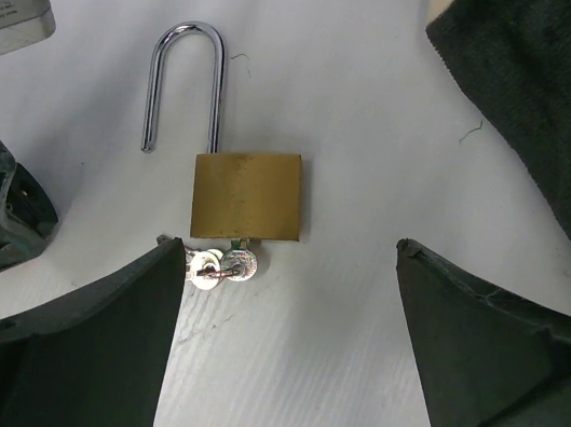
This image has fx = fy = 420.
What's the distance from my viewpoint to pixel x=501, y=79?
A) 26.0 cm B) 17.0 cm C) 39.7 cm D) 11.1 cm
B)
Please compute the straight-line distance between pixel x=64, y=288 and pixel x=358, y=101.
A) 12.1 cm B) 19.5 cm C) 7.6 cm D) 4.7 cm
B)
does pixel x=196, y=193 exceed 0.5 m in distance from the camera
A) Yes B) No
B)
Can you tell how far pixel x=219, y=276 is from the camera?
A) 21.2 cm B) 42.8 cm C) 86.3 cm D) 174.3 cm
A)
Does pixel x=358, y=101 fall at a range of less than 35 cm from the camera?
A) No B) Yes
B)
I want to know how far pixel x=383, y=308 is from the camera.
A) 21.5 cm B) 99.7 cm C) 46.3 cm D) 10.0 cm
A)
